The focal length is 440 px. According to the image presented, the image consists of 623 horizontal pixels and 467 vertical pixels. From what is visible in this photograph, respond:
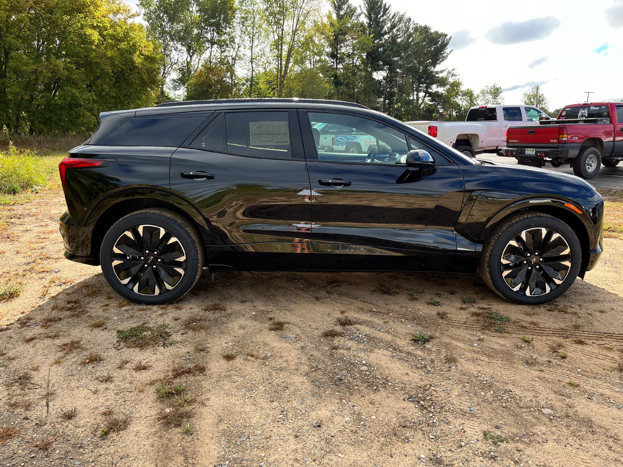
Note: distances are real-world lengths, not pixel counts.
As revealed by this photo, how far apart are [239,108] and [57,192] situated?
7926mm

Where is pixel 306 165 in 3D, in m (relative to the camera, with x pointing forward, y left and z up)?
(3.79, 0.04, 0.59)

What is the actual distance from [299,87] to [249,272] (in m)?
38.6

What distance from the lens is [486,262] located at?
3971mm

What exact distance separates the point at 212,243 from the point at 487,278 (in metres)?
2.51

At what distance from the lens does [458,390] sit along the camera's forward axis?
2760mm

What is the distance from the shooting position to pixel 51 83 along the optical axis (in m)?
29.0

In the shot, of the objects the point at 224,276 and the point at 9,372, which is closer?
the point at 9,372

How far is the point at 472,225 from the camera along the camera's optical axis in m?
3.88

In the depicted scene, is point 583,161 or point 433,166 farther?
point 583,161

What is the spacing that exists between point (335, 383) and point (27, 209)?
7546mm

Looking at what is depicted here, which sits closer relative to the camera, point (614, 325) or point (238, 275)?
point (614, 325)

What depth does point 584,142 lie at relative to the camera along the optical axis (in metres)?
12.7

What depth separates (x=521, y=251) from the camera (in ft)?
13.0

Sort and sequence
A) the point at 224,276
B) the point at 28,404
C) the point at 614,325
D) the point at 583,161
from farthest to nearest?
1. the point at 583,161
2. the point at 224,276
3. the point at 614,325
4. the point at 28,404

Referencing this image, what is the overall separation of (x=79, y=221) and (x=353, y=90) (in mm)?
48814

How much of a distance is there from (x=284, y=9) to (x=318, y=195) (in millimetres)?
38858

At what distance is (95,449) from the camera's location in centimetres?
224

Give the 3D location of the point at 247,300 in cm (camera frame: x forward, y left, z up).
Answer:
(413, 60, -63)

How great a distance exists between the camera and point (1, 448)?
7.34 ft

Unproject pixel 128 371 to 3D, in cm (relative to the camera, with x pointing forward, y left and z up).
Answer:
(294, 122, -92)

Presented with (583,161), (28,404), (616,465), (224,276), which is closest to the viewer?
(616,465)

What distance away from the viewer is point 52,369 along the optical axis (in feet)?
9.67
